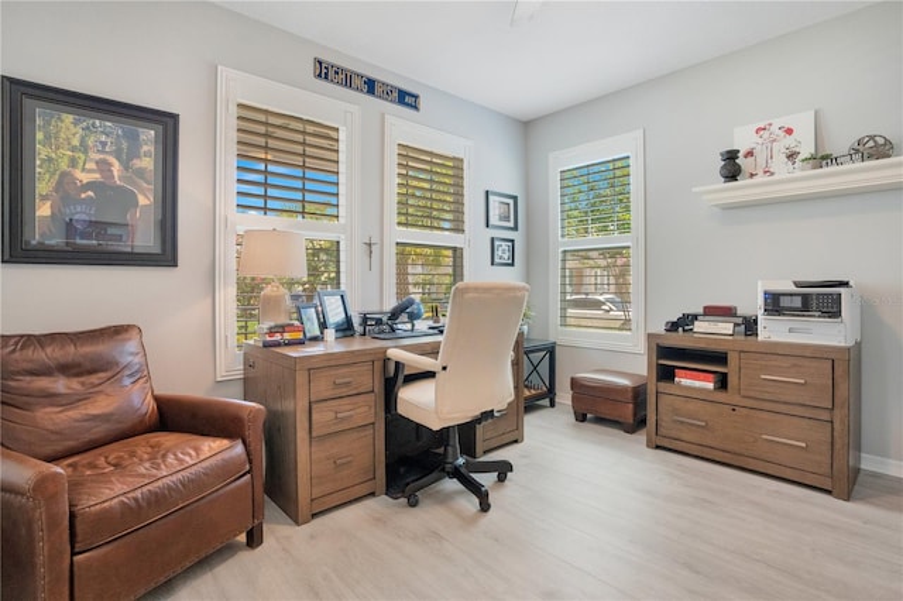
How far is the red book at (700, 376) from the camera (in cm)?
291.1
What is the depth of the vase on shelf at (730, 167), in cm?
311.9
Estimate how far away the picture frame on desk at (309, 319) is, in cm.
269.5
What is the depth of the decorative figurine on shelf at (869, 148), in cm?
264.5
